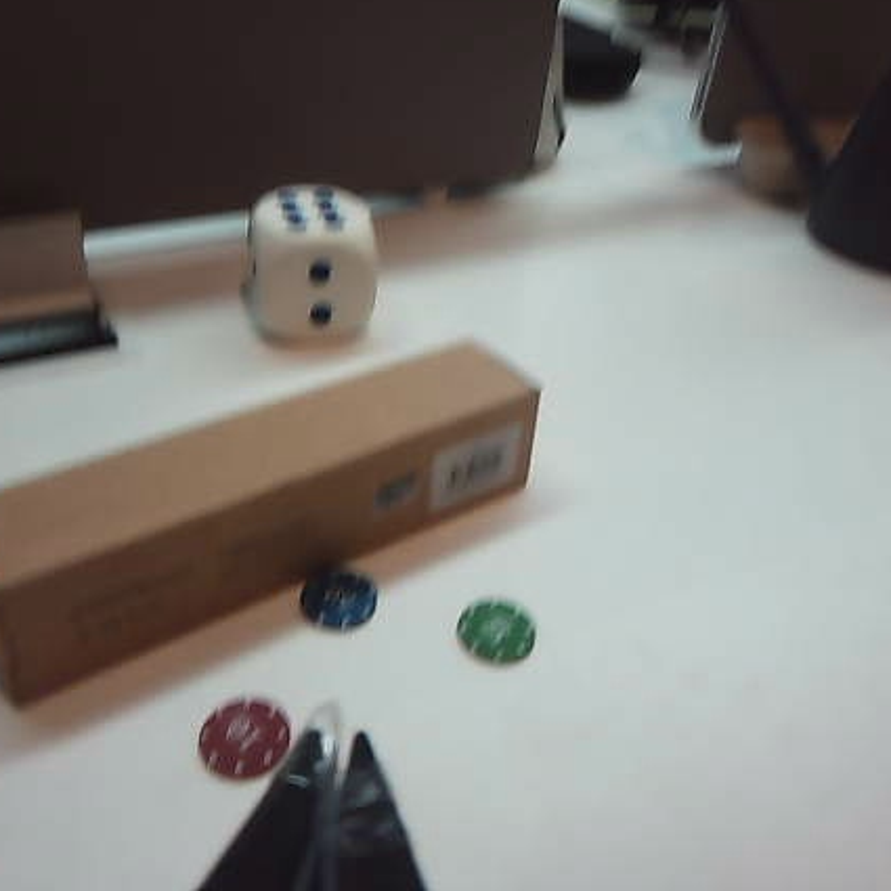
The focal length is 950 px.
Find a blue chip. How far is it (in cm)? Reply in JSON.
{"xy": [338, 598], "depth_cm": 47.4}
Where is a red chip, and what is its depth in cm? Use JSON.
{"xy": [246, 734], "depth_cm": 40.8}
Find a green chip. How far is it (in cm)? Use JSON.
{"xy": [497, 629], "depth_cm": 46.7}
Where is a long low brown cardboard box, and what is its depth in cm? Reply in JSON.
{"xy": [105, 556], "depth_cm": 40.3}
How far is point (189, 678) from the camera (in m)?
0.43
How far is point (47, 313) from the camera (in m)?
0.68
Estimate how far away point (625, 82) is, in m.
1.15
